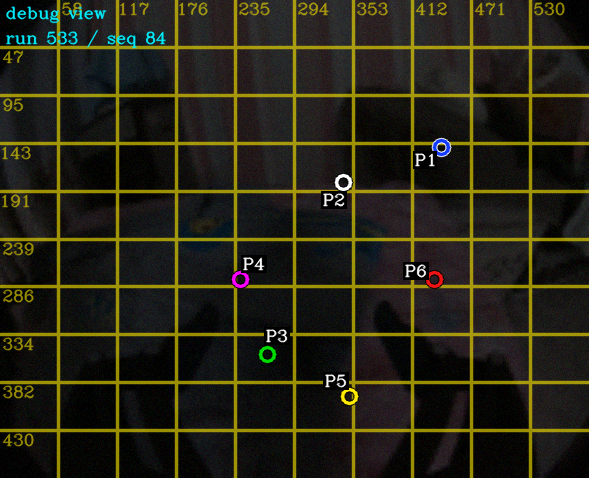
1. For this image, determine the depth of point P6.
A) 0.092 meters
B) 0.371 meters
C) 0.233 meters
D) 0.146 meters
C
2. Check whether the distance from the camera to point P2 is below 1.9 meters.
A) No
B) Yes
B
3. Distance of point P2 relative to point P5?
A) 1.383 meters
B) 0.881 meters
B
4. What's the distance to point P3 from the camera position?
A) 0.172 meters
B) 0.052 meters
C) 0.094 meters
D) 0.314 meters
A
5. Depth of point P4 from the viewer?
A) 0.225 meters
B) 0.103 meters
A
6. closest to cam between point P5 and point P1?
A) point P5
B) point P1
A
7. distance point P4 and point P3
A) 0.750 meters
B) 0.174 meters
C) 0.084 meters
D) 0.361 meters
C
